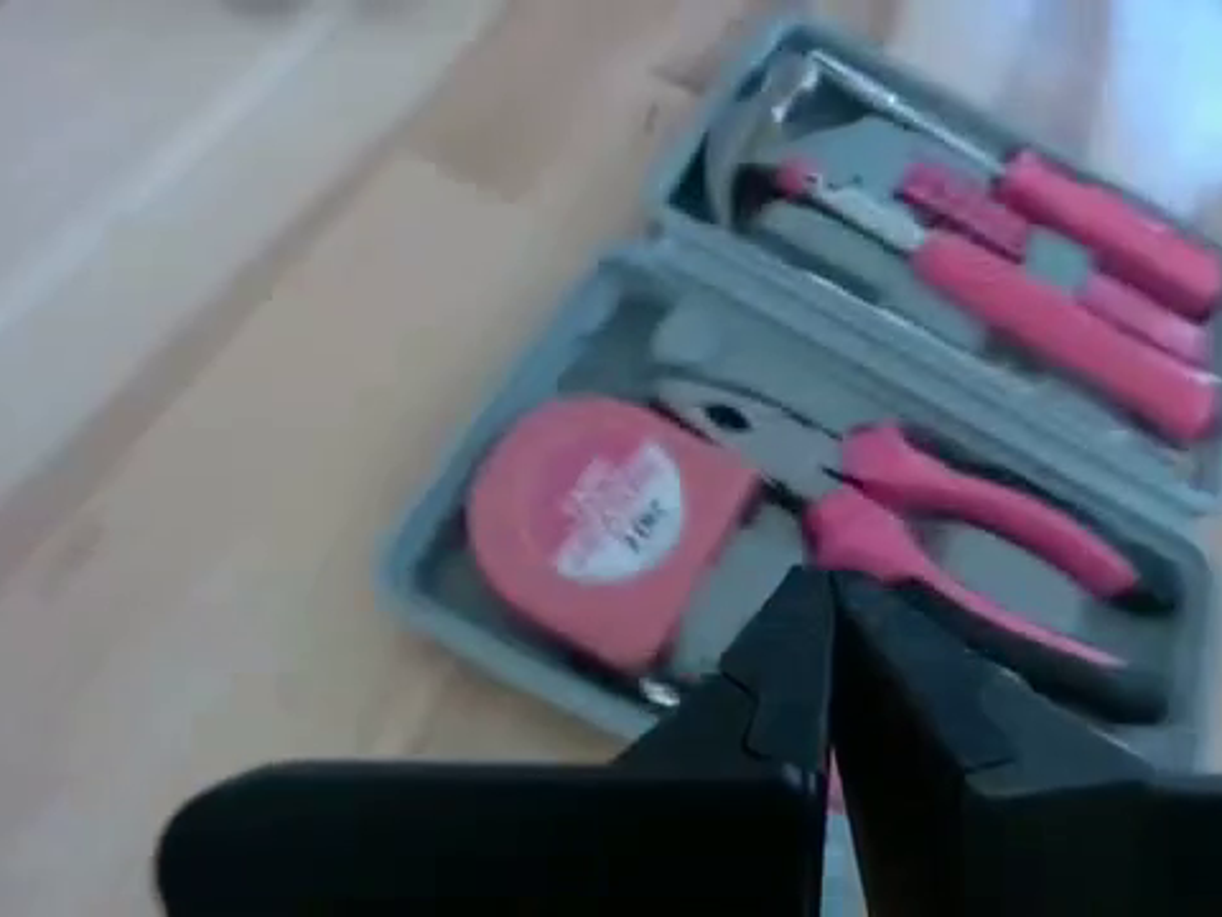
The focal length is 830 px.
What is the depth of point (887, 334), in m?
0.253
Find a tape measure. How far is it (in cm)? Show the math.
Position in the image: (609, 497)
Edges: (490, 456), (701, 578)
Span in pixels = sqrt((701 - 490)**2 + (578 - 456)**2) = 244 px
True span ~ 6.1 cm
Distance from the camera = focal length * true span / span in pixels = 830 * 6.1 / 244 = 20.8 cm
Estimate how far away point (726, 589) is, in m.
0.213
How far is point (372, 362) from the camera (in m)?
0.224
